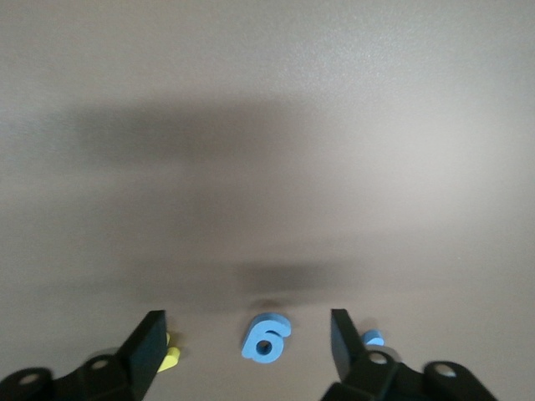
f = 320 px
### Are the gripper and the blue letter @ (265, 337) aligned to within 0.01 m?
No

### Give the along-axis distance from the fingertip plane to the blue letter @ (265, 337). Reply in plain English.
Roughly 0.030 m ahead of the tips.

